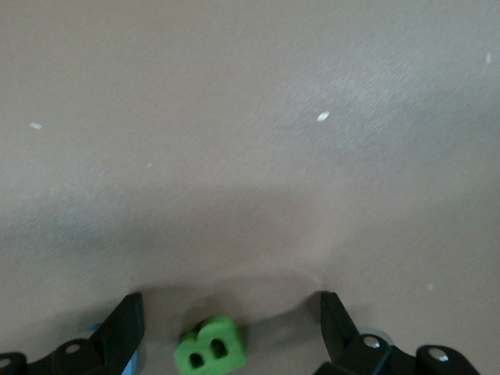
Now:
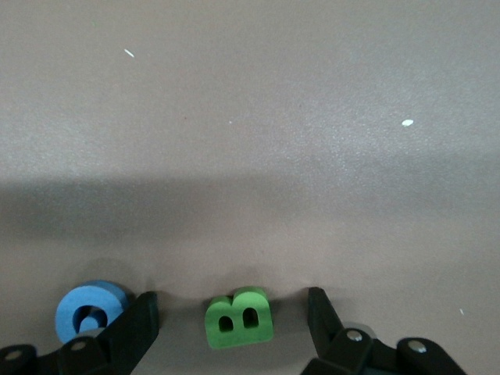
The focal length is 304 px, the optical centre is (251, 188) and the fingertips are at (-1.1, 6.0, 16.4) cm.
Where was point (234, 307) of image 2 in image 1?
[200, 342]
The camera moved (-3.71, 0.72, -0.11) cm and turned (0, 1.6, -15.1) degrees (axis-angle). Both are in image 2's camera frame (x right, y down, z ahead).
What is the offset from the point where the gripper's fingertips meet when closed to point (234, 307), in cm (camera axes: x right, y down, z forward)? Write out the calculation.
In image 1: (200, 342)
Lens distortion: small
Without the rotation = (200, 342) rotated by (0, -1.6, 15.1) degrees = (153, 323)
Parallax in x = 153 - 234 = -81 px
Pixels from centre = 153 - 251 = -98 px
Depth = (focal length * move right - pixels from centre * move ahead) / parallax = (304 * (-3.71) - (-98) * (-0.11)) / (-81) = (-1127.84 - 10.78) / (-81) = -1138.62 / (-81) = 14.1 cm
Right of the camera = (x - centre x) * depth / focal length = (234 - 251) * 14.1 / 304 = -0.8 cm
Down from the camera = (y - centre y) * depth / focal length = (307 - 188) * 14.1 / 304 = 5.5 cm
Offset = (right, down, depth) - fingertips = (-0.8, 5.5, 14.1) - (-1.1, 6.0, 16.4) = (0.3, -0.5, -2.3) cm
Between the fingers? yes
